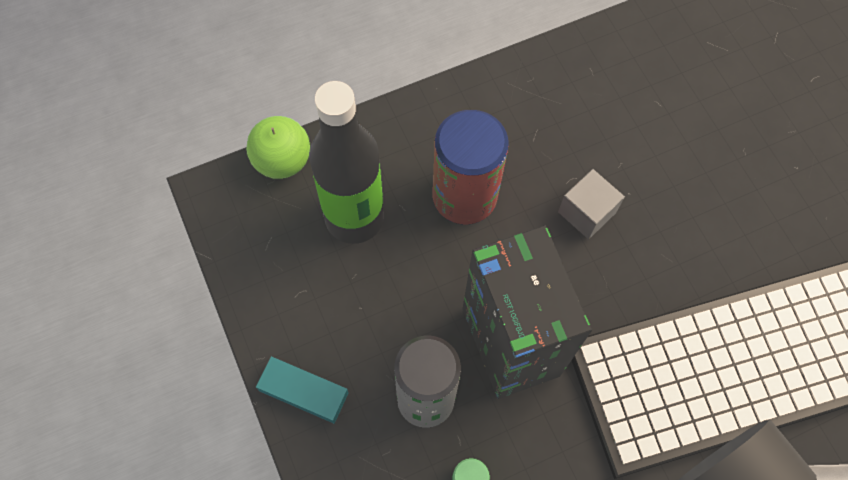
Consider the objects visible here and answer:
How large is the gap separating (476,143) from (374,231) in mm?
151

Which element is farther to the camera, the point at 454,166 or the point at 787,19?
the point at 787,19

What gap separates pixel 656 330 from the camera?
0.829m

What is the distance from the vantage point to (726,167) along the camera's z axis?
908 mm

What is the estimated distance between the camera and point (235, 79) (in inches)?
64.45

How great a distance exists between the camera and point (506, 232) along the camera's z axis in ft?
2.885

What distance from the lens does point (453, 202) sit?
2.737 ft

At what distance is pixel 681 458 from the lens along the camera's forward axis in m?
0.800

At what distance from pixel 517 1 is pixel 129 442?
106.8 centimetres

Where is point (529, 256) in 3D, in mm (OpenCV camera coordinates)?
(84, 13, 695)

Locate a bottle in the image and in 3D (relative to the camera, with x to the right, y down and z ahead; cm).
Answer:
(346,167), at (-6.5, -6.0, 73.0)

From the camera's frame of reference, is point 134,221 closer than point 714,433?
No

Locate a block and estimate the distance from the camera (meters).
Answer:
[302, 390], 0.801 meters

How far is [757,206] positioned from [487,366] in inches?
12.95

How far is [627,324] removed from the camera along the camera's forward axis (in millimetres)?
833

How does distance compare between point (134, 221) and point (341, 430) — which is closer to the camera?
point (341, 430)

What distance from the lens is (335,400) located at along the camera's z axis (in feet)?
2.617

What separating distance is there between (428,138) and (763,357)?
0.393 m

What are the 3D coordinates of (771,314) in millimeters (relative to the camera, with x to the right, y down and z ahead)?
(330, 71, 833)
